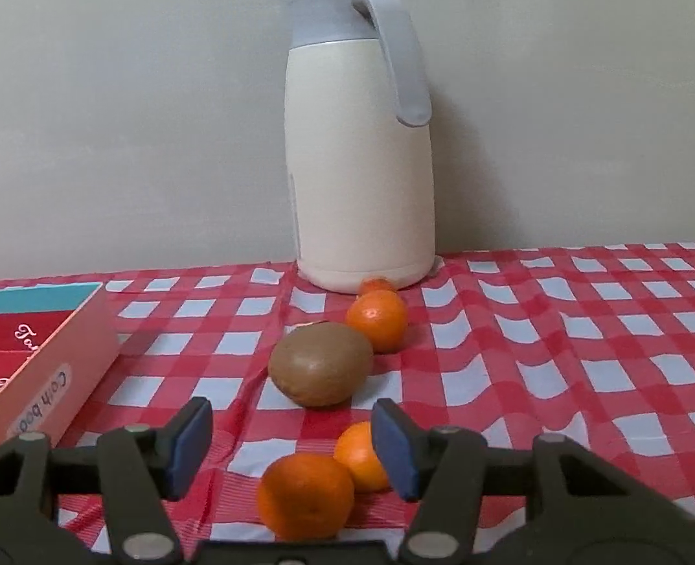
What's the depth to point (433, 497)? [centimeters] The estimated depth of point (433, 497) from the camera is 7.0 centimeters.
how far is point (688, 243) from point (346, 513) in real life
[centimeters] distance from point (346, 513) to point (688, 243) is roughly 53.1 centimeters
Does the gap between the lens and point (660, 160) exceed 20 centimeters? yes
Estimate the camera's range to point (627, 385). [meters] Seen from the camera, point (627, 385) lies at a depth of 0.260 meters.
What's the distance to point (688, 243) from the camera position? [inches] Point (688, 243) lies at roughly 18.8 inches from the camera.
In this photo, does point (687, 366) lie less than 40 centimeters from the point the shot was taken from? yes
